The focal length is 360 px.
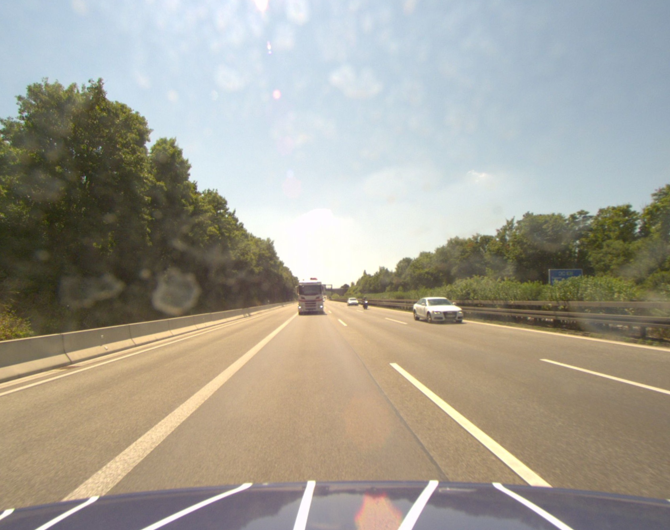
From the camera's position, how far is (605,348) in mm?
10815

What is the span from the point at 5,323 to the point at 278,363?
969cm

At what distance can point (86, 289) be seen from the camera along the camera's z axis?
1779 cm

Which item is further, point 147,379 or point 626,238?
point 626,238

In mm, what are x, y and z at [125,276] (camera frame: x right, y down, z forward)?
(-13981, 769, 23054)

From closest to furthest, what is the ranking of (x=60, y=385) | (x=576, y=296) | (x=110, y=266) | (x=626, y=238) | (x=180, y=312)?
(x=60, y=385) → (x=576, y=296) → (x=110, y=266) → (x=180, y=312) → (x=626, y=238)

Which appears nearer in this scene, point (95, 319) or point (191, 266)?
point (95, 319)

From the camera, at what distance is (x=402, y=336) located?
1491cm

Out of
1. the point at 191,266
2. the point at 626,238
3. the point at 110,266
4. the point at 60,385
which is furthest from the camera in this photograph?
the point at 626,238

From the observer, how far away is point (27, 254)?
14447 millimetres

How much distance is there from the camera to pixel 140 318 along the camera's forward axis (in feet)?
64.0

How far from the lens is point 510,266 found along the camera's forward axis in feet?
188

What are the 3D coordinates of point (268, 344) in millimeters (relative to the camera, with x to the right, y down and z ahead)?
(-2550, 2989, 13100)

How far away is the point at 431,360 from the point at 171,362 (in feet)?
23.5

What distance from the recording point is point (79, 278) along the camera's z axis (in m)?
16.3

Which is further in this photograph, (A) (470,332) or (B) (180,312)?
(B) (180,312)

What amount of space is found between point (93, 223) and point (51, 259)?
2.47 meters

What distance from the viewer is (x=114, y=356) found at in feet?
35.7

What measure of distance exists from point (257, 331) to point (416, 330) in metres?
8.19

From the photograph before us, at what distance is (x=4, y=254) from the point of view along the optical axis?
13955mm

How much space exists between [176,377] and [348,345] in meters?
6.24

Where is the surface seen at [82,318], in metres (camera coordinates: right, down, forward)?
(-11.52, 2.44, 15.51)

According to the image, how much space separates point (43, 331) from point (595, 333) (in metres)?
20.0
